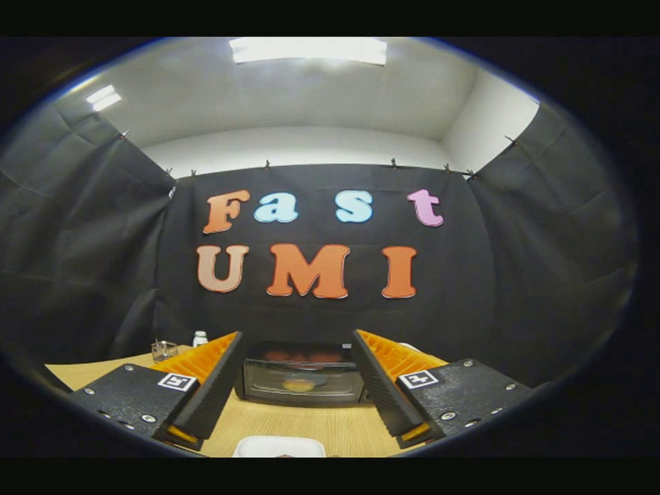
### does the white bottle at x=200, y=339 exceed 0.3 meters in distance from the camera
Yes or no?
yes

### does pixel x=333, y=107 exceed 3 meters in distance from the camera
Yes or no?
no

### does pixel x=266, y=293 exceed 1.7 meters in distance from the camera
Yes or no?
no

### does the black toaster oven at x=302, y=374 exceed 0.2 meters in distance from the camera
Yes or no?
yes

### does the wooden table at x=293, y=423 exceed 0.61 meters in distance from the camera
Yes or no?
no

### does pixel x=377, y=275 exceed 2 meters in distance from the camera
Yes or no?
no

